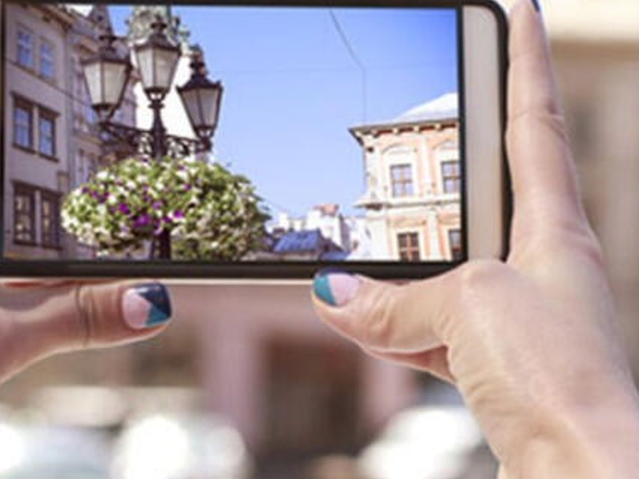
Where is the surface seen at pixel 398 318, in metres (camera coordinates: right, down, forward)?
(0.12, 0.12, 1.99)

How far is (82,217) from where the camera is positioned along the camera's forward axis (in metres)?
2.16

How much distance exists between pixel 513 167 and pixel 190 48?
552mm

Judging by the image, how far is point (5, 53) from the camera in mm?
2156

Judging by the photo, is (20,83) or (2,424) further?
(2,424)

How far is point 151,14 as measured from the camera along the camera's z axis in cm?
213

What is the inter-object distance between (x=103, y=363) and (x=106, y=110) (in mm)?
29243

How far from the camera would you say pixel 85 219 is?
2.16 meters

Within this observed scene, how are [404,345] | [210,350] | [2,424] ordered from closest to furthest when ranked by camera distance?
[404,345]
[2,424]
[210,350]

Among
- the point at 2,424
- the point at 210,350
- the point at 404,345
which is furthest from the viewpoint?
the point at 210,350

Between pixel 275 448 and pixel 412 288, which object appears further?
pixel 275 448

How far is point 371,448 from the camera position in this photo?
72.6ft

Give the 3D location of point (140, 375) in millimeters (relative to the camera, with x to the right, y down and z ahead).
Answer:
(-4196, 3207, 31007)

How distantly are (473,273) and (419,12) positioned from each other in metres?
0.51

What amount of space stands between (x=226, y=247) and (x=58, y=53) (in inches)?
16.7

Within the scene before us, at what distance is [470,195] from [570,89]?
38120mm

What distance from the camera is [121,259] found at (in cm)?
218

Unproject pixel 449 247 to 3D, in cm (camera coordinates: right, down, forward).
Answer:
(21, 1, 217)

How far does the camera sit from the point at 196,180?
2.17 m

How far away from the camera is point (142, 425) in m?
21.2

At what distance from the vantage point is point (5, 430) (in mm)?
12464

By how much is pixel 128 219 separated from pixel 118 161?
95 millimetres

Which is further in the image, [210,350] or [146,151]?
[210,350]
